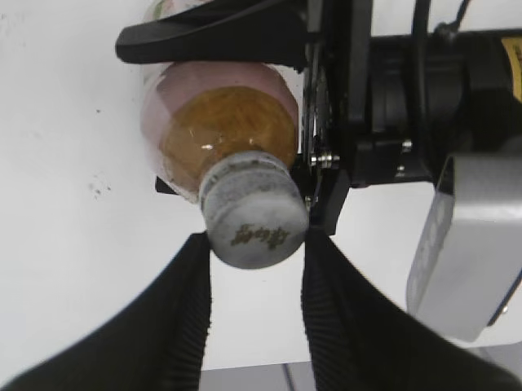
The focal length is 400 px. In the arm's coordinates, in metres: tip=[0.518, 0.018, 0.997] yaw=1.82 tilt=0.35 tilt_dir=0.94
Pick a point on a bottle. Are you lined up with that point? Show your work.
Bottle: at (220, 120)
Going straight down, the gripper lands at: (259, 264)
Offset right in the picture ≈ -0.003 m
Offset up in the picture ≈ 0.025 m
Picture right, in the arm's axes = (cos(yaw), sin(yaw)) = (cos(1.82), sin(1.82)) = (-0.247, 0.969)
Picture up, in the arm's axes = (-sin(yaw), cos(yaw)) = (-0.969, -0.247)
Move = offset right * picture right + offset up * picture up = -0.003 * (-0.247, 0.969) + 0.025 * (-0.969, -0.247) = (-0.023, -0.009) m
New position = tip + move = (0.518, 0.018) + (-0.023, -0.009) = (0.495, 0.009) m
Distance to move = sqrt((-0.023)^2 + (-0.009)^2) = 0.025 m
Lined up (within 0.02 m)? 0.025 >= 0.02, so no
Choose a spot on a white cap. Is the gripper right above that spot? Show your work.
White cap: at (250, 203)
Going straight down, the gripper lands at: (259, 264)
Offset right in the picture ≈ -0.002 m
Offset up in the picture ≈ 0.021 m
Picture right, in the arm's axes = (cos(yaw), sin(yaw)) = (cos(1.82), sin(1.82)) = (-0.247, 0.969)
Picture up, in the arm's axes = (-sin(yaw), cos(yaw)) = (-0.969, -0.247)
Move = offset right * picture right + offset up * picture up = -0.002 * (-0.247, 0.969) + 0.021 * (-0.969, -0.247) = (-0.020, -0.007) m
New position = tip + move = (0.518, 0.018) + (-0.020, -0.007) = (0.498, 0.011) m
Distance to move = sqrt((-0.020)^2 + (-0.007)^2) = 0.021 m
Lined up (within 0.02 m)? 0.021 >= 0.02, so no
